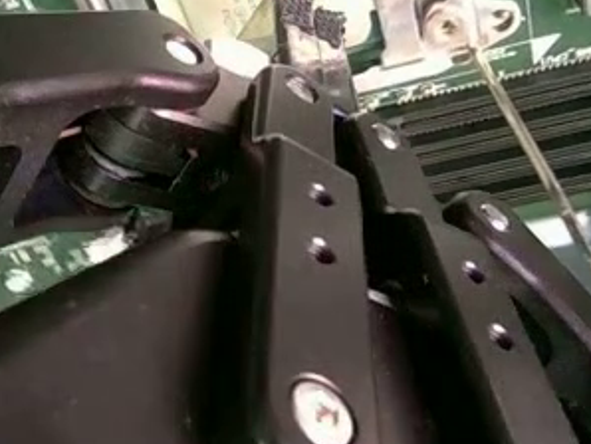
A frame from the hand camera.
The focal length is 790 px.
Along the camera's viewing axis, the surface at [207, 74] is 0.115 m out.
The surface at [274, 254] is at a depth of 0.083 m.
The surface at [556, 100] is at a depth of 0.195 m.
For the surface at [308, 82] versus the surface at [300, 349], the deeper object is the surface at [308, 82].
